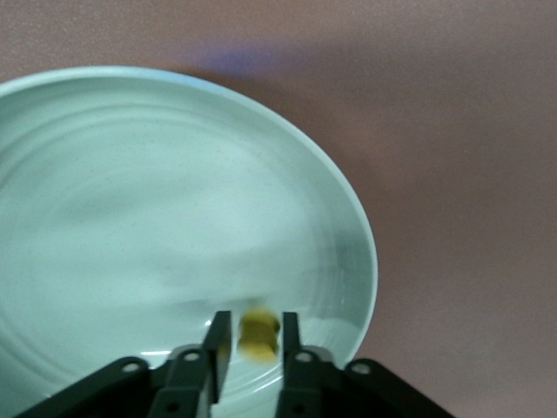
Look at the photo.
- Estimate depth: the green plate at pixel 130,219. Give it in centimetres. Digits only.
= 15.0
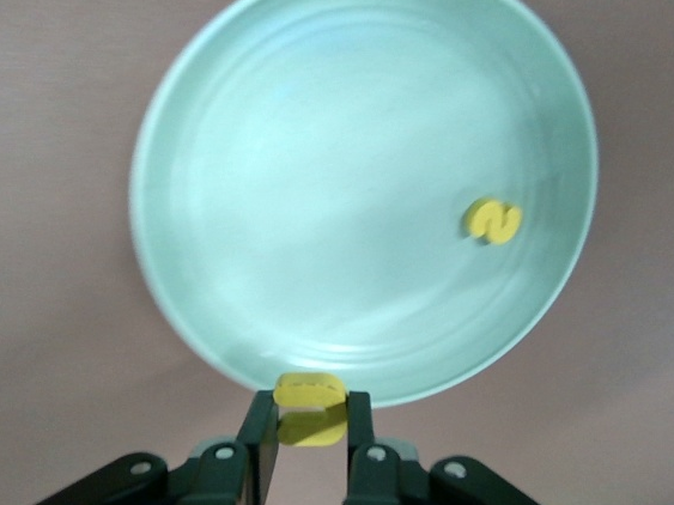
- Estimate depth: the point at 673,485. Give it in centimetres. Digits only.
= 33.5
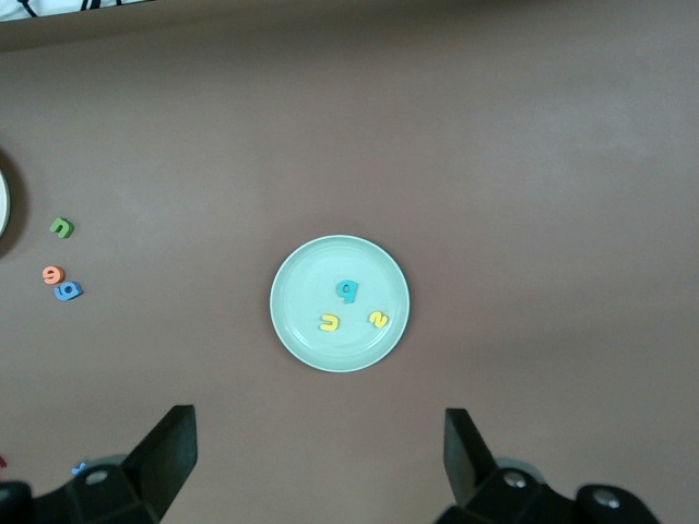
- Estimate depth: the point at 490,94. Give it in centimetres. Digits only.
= 60.4
